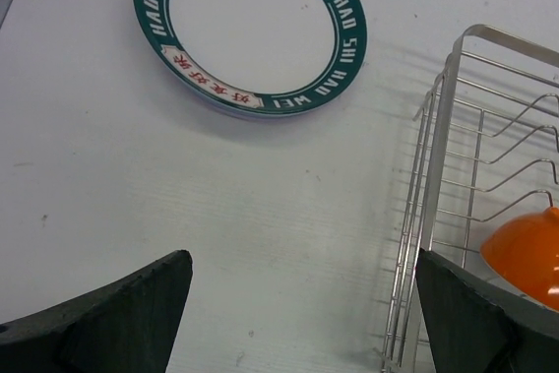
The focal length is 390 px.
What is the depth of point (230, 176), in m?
0.344
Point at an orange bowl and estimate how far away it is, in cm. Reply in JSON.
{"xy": [558, 256], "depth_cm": 28.5}
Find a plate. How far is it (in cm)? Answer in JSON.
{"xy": [287, 61], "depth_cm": 34.6}
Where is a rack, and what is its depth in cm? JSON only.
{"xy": [515, 155], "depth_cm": 41.9}
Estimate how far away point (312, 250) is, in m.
0.350
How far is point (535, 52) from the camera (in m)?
0.308
